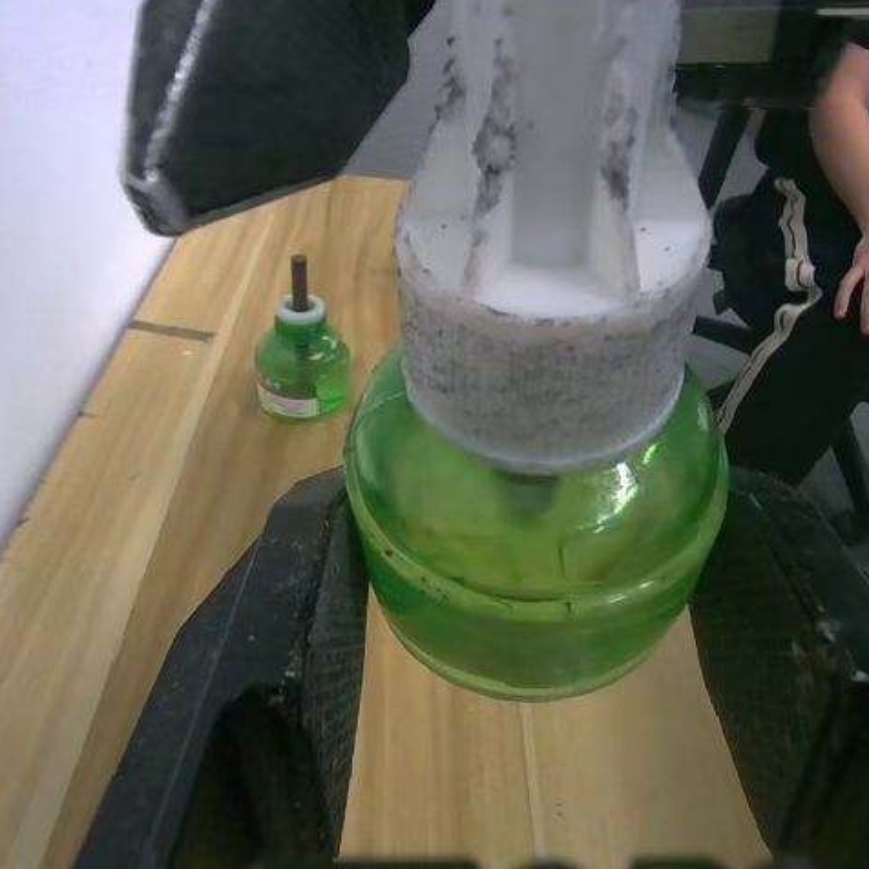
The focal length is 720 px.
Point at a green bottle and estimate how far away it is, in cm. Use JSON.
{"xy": [530, 586], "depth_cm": 6.7}
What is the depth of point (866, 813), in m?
0.061
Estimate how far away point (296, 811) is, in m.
0.063
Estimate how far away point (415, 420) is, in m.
0.067
